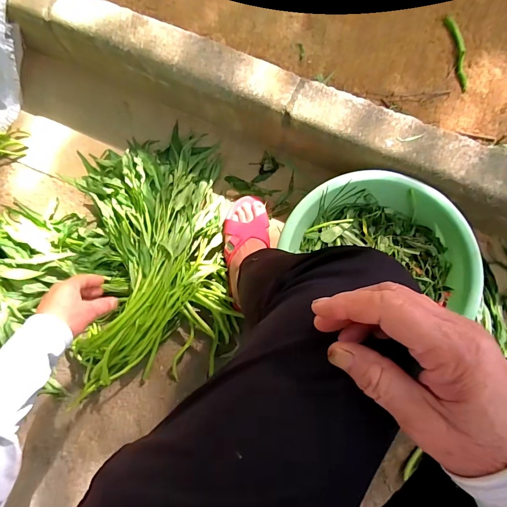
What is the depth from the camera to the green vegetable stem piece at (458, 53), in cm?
67.0
